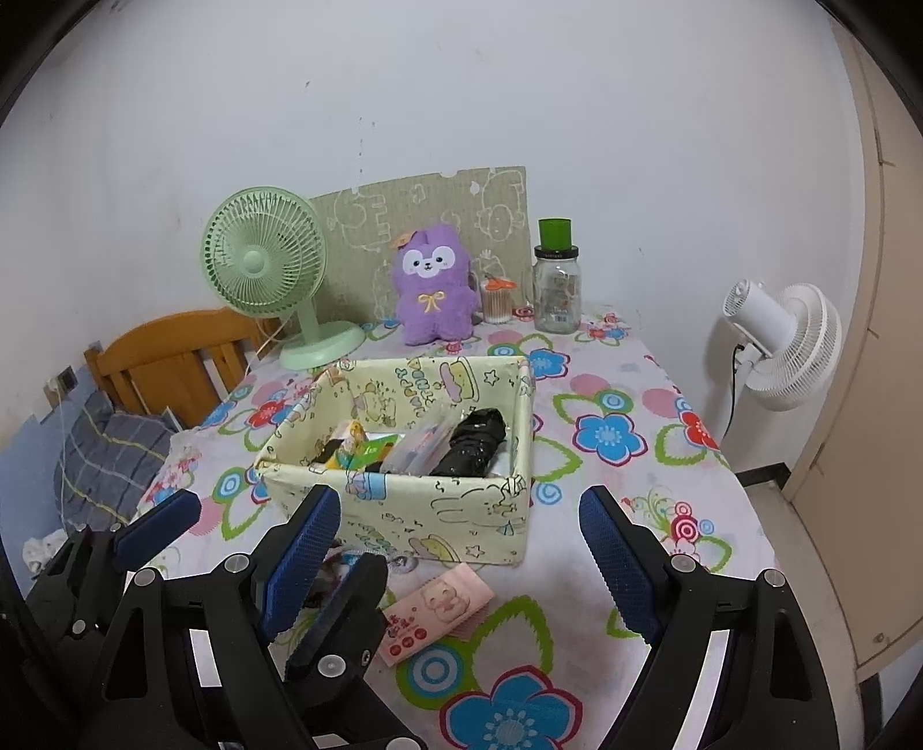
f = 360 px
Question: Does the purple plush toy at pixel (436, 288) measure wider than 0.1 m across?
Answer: Yep

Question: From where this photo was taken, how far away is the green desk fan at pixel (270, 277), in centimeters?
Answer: The green desk fan at pixel (270, 277) lies at roughly 46.0 cm from the camera.

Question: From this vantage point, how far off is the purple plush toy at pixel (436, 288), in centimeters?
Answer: The purple plush toy at pixel (436, 288) is at a depth of 56.9 cm.

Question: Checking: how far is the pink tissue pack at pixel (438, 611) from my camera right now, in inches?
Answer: The pink tissue pack at pixel (438, 611) lies at roughly 8.5 in from the camera.

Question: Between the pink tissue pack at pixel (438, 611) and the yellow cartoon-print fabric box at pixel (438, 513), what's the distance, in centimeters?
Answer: The real-world distance between the pink tissue pack at pixel (438, 611) and the yellow cartoon-print fabric box at pixel (438, 513) is approximately 7.7 cm.

